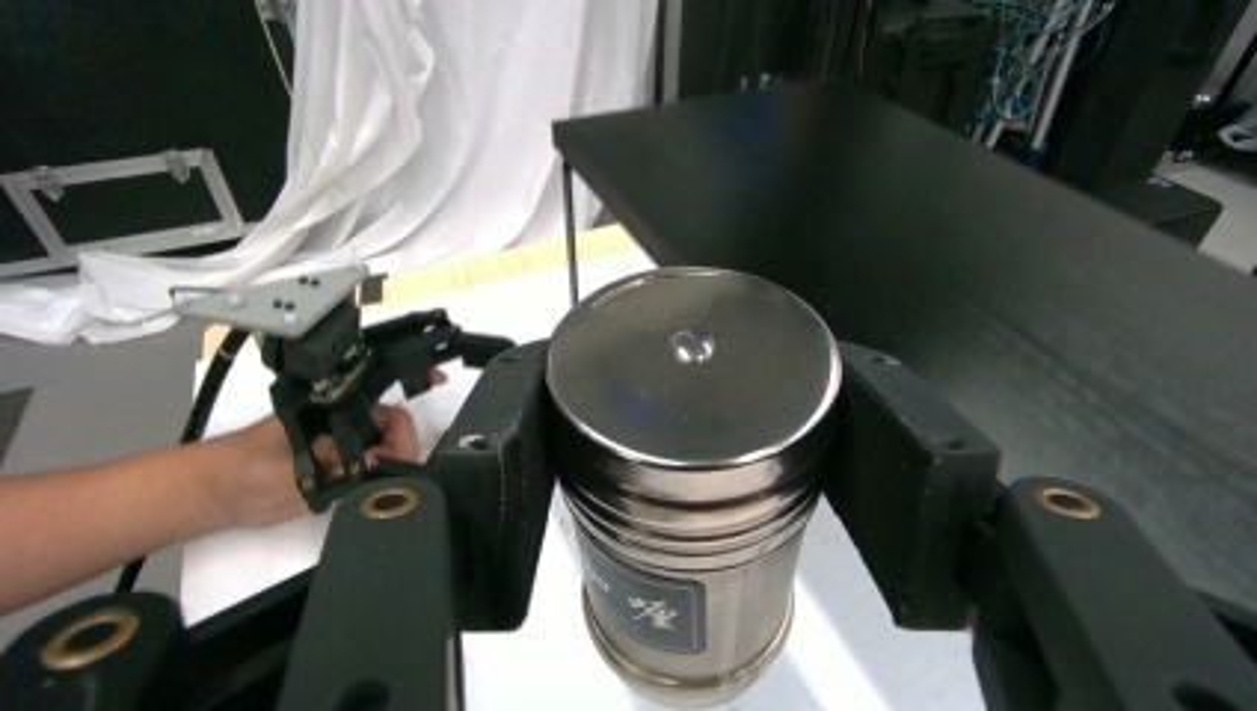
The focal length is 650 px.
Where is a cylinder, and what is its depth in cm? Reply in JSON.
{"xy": [695, 365], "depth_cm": 8.5}
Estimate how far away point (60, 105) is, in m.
1.473
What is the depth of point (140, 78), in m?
1.496
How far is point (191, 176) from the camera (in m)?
1.652
